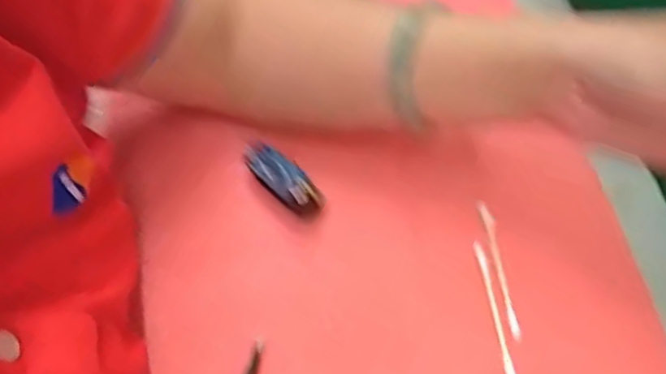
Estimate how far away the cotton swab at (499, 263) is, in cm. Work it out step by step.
Edges: (483, 202), (520, 338)
Real size: about 7.4 cm
Size in the image = sqrt((520 - 483)^2 + (338 - 202)^2) = 141 px
Focal length: about 650 px
Depth = focal length * real size / size in the image = 650 * 7.4 / 141 = 34.1 cm
